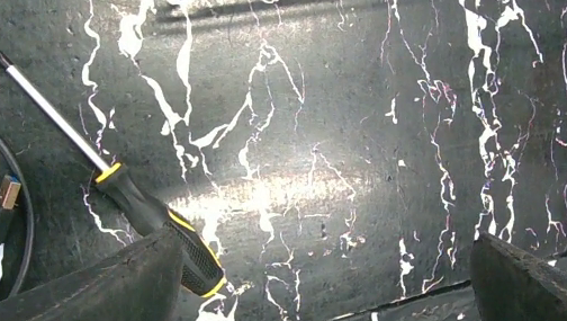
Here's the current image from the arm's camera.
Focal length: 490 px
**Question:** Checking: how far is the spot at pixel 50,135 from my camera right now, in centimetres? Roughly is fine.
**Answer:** 25 cm

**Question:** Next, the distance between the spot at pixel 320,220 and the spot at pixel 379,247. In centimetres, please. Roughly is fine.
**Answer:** 5 cm

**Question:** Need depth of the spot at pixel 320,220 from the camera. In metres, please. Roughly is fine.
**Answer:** 0.30 m

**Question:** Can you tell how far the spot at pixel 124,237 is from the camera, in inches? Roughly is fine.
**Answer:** 11 in

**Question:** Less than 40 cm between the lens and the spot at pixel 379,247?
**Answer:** yes

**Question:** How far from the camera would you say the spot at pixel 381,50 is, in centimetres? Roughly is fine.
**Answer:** 30 cm

